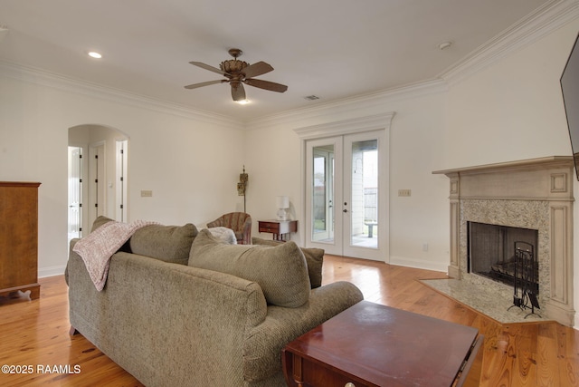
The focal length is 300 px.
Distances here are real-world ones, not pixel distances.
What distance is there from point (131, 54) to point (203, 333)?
3563 mm

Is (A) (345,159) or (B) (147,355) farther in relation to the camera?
(A) (345,159)

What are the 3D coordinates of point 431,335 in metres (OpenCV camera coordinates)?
(0.52, 0.52, 1.10)

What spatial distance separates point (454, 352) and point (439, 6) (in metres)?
2.91

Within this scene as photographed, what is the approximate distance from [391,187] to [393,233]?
751 mm

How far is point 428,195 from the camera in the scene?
457 cm

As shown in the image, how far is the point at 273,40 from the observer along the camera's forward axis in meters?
3.30

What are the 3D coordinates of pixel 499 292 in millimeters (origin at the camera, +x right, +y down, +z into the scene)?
(2273, 1066, 3281)

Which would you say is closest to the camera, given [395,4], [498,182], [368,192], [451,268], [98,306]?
[98,306]

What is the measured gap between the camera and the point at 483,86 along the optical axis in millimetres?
3676

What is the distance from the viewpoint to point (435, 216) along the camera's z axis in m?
4.51

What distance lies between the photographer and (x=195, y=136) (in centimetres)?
600

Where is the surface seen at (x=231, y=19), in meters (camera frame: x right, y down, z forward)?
(-0.56, -1.66, 2.91)

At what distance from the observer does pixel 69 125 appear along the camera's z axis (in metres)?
4.39

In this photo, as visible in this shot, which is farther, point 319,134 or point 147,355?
point 319,134

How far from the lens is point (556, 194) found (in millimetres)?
2707

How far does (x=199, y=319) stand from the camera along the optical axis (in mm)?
1318

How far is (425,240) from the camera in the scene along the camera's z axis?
4.61 m

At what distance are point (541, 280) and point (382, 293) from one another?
1481mm

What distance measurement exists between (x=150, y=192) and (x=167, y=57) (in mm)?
2496

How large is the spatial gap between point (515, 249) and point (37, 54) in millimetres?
5804

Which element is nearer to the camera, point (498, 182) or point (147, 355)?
point (147, 355)

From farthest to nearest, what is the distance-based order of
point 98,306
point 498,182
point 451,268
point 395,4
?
point 451,268 → point 498,182 → point 395,4 → point 98,306
